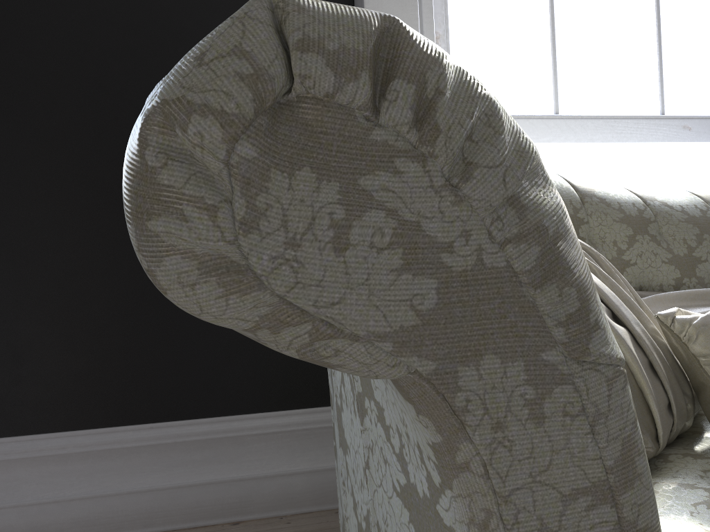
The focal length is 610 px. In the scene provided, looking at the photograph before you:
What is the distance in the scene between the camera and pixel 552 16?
2.17 metres

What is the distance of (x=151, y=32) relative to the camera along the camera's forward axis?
1.93 meters

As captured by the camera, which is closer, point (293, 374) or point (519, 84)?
point (293, 374)

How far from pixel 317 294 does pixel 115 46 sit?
1.85 m

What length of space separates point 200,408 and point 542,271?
1732mm

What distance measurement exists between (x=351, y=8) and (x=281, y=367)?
67.4 inches

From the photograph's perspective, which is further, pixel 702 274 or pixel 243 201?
pixel 702 274

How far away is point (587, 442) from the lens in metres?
0.39

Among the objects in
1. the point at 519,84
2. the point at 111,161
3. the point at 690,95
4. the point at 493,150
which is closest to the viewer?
the point at 493,150

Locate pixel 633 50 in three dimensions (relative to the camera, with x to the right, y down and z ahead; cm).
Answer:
(102, -83, 224)

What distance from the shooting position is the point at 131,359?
1911mm

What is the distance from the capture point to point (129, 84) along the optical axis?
1911 millimetres

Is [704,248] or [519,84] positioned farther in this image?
[519,84]

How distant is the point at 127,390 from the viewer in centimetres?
191

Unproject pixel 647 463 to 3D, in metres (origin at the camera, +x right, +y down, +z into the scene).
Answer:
(0.20, 0.12, 0.41)

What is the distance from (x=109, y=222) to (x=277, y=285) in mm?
1713

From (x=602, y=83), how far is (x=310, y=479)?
1.72m

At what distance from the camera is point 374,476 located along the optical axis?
2.04ft

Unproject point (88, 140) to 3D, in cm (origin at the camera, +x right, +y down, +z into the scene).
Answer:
(-82, -42, 189)

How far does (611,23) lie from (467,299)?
88.4 inches

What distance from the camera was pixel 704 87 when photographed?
2.31 meters

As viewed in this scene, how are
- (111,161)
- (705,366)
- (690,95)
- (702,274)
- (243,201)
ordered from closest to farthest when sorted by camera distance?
(243,201) < (705,366) < (702,274) < (111,161) < (690,95)

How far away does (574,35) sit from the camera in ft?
7.20
